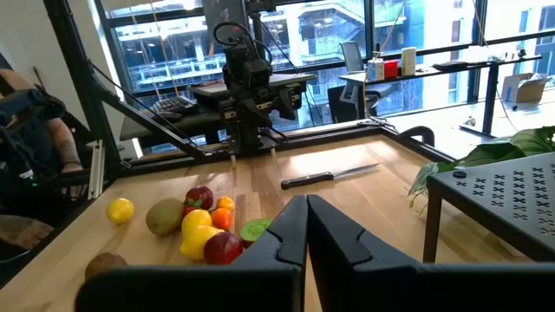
Prompt: Tap the fruit @ 224,246 on its right side, camera view. Does the fruit @ 224,246 end up farther or closer, relative to the leafy plant?
Response: farther

Prompt: After rotating the frame by 180°, which direction from the dark red apple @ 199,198, left or right, would you look to find the leafy plant?
Response: left

Prompt: Making a collage where they overlap and the real depth order is kept, which of the dark red apple or the leafy plant goes in front?
Response: the leafy plant

